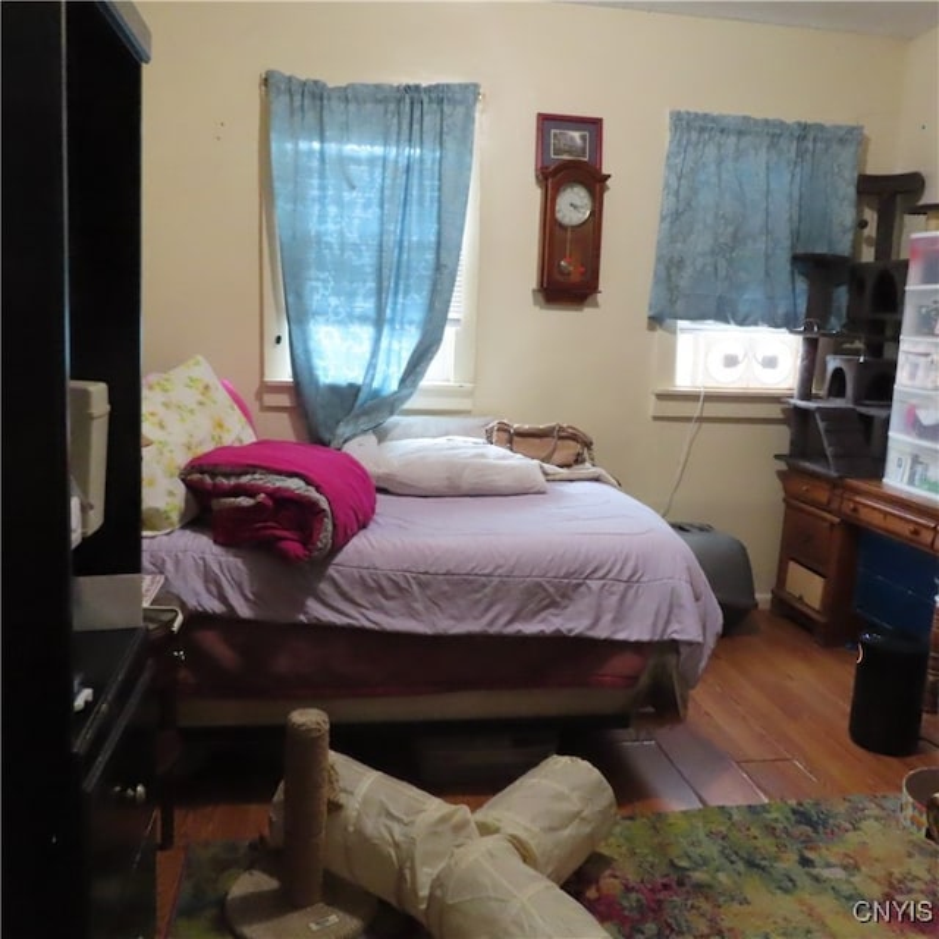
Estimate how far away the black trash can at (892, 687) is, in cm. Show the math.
Edges: (894, 634), (880, 755)
True size ≈ 36.0 cm
Size in the image = √((894 − 880)² + (755 − 634)²) = 122 px
Focal length ≈ 910 px
Depth = focal length × true size ÷ size in the image = 910 × 36.0 ÷ 122 = 268.5 cm
